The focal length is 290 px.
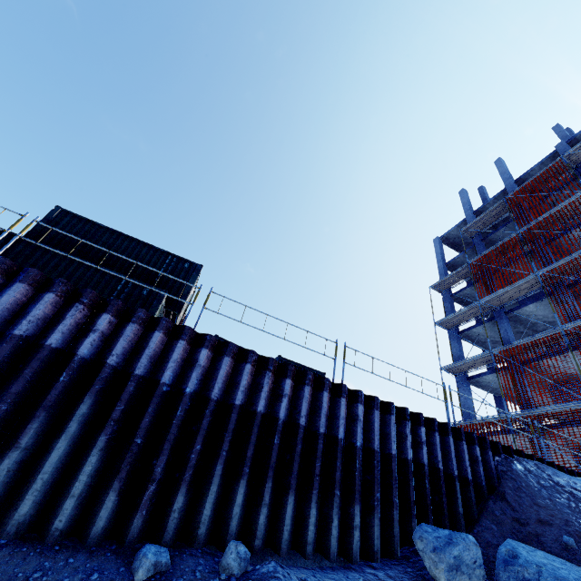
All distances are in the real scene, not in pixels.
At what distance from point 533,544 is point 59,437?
936 cm

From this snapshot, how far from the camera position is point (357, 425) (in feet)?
22.6

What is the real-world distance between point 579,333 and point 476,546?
51.1ft

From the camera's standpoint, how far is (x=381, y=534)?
6.04 m

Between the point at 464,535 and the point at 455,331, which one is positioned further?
the point at 455,331

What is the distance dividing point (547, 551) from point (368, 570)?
388cm

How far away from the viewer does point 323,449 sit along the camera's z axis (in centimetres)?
631

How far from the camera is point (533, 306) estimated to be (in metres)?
20.3

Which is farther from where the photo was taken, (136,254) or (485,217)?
(485,217)

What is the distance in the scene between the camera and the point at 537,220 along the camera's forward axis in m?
19.8

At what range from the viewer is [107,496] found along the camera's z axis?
4430mm

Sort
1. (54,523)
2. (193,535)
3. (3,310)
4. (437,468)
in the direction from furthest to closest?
(437,468) → (3,310) → (193,535) → (54,523)

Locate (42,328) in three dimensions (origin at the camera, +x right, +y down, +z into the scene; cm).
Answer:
(-446, 68, 521)

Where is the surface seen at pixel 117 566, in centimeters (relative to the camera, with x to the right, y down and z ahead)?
(-231, 369, 388)

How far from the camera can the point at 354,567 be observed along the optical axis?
17.3 feet

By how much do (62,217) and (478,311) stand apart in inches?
1032

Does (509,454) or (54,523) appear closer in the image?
(54,523)

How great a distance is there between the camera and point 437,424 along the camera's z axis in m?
7.94

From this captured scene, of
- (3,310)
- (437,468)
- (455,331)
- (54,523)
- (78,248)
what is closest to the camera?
(54,523)

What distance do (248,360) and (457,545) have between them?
4977 mm

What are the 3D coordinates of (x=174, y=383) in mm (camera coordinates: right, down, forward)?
(-2279, 1832, 5719)

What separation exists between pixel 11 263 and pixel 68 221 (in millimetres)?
7455

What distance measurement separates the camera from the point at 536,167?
959 inches
